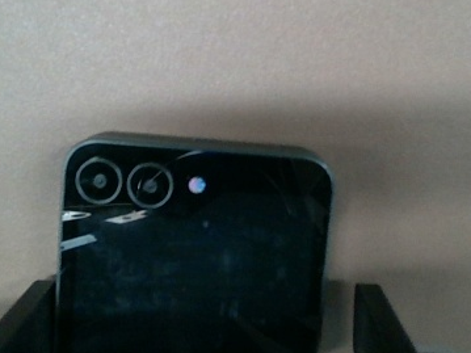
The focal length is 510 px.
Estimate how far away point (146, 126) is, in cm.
14.5
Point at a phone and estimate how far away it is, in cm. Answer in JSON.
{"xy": [194, 240], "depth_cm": 13.1}
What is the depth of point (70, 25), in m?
0.14
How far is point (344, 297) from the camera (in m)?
0.15
